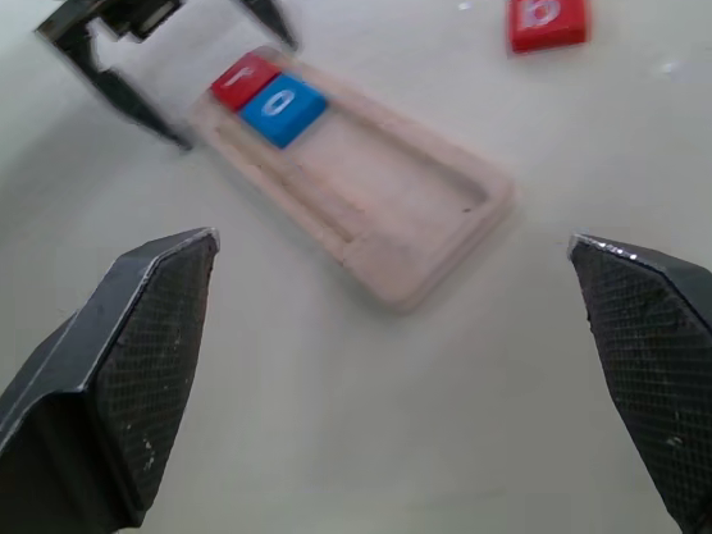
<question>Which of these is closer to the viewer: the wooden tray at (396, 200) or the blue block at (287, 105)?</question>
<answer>the wooden tray</answer>
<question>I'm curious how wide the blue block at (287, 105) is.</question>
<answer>0.031 m</answer>
